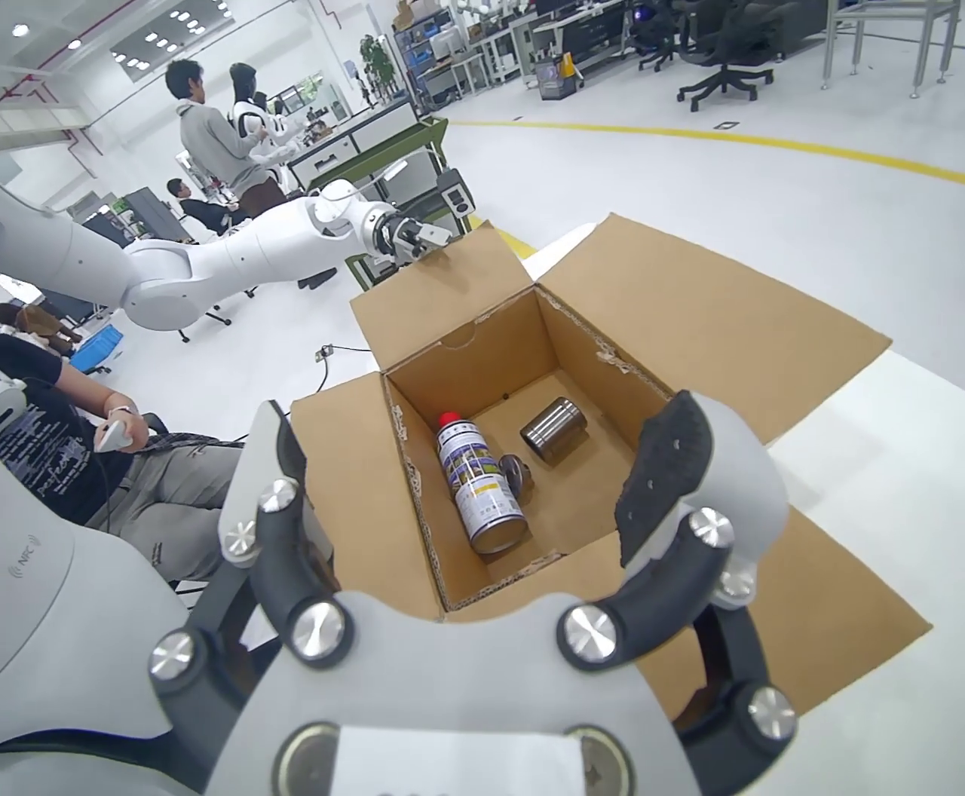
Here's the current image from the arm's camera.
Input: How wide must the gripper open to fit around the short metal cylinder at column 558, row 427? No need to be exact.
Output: 74 mm.
